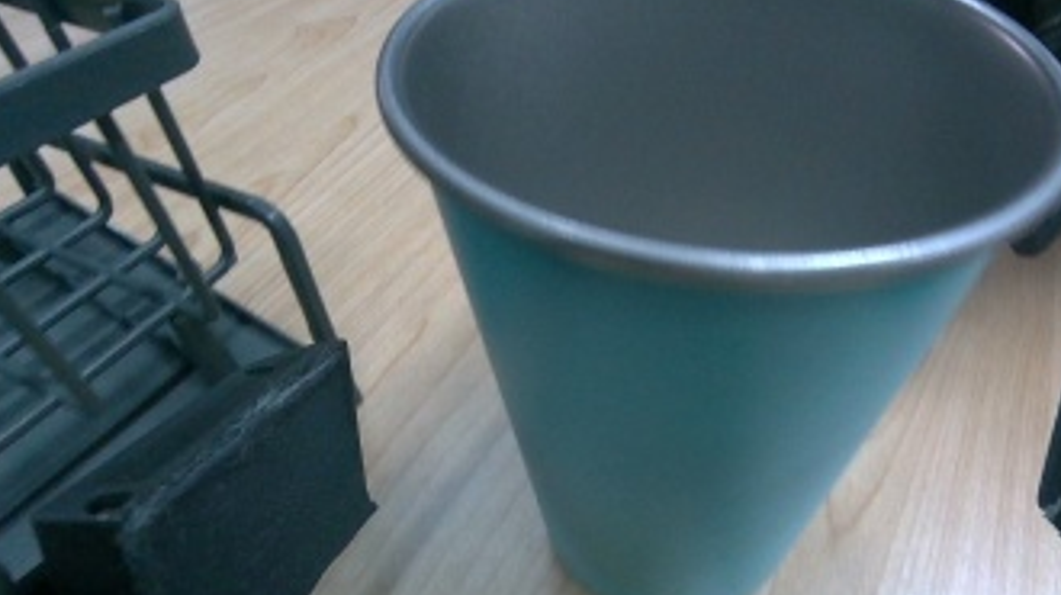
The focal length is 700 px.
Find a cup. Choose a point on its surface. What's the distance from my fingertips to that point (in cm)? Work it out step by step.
Where the fingertips would meet: pixel (696, 394), depth ≈ 11.4 cm
Cup: pixel (712, 300), depth ≈ 6.5 cm
Ahead = object depth − fingertip depth = 6.5 − 11.4 = -4.9 cm
Right of the fingertips ≈ -0.3 cm
Down from the fingertips ≈ -1.2 cm
Distance = √(ahead² + right² + down²) = √((-4.9)² + (-0.3)² + (-1.2)²) = 5.1 cm
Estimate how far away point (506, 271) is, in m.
0.074
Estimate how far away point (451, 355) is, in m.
0.200
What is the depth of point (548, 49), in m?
0.115
